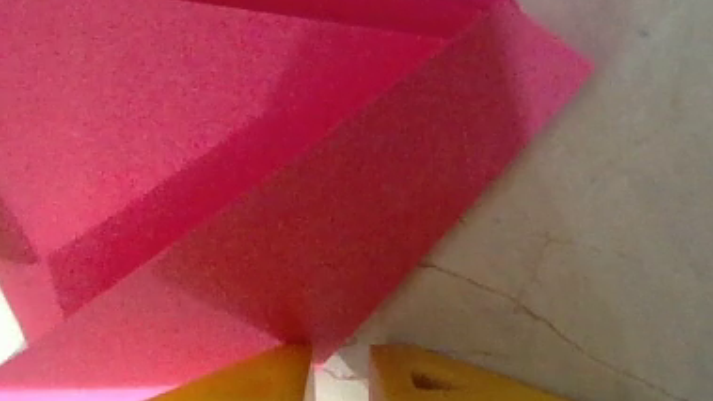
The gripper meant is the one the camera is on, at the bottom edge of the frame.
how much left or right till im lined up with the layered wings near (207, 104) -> left 1.4 centimeters
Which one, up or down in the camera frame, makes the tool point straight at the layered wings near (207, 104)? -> up
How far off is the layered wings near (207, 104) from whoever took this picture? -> 7.7 centimeters
